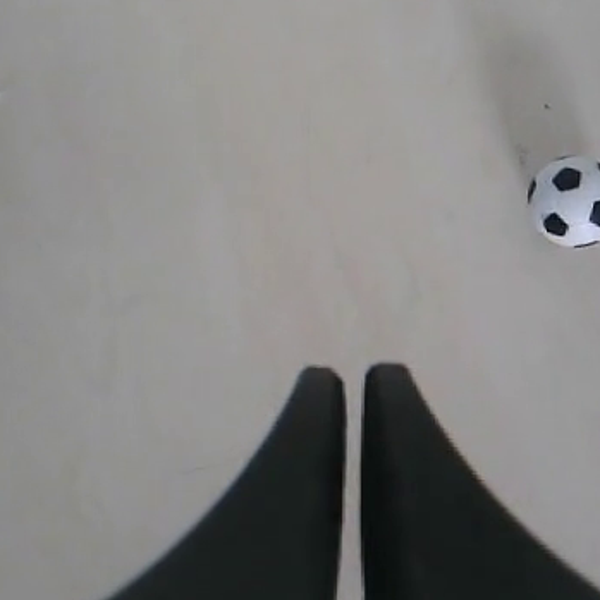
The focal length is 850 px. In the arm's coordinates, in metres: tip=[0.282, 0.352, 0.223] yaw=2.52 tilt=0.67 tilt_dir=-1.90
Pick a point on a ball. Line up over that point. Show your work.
Ball: pixel (576, 203)
Going straight down, the gripper lands at: (469, 437)
Gap right in the image ~ 0.044 m
Gap up in the image ~ 0.083 m
Image right, in the arm's axes = (cos(yaw), sin(yaw)) = (cos(2.52), sin(2.52)) = (-0.813, 0.582)
Image up, in the arm's axes = (-sin(yaw), cos(yaw)) = (-0.582, -0.813)
Move = gap right * image right + gap up * image up = 0.044 * (-0.813, 0.582) + 0.083 * (-0.582, -0.813) = (-0.084, -0.042) m
Target = tip + move = (0.282, 0.352) + (-0.084, -0.042) = (0.198, 0.310) m
Distance to move = sqrt((-0.084)**2 + (-0.042)**2) = 0.094 m
Lined up before moving (within 0.02 m)? 0.094 >= 0.02, so no
